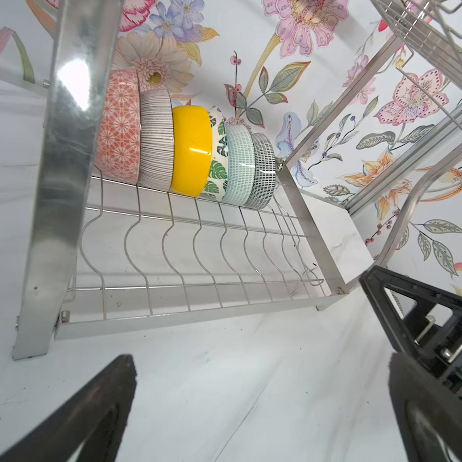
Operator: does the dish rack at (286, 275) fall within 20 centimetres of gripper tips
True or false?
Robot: False.
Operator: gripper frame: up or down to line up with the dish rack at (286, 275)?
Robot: Down.
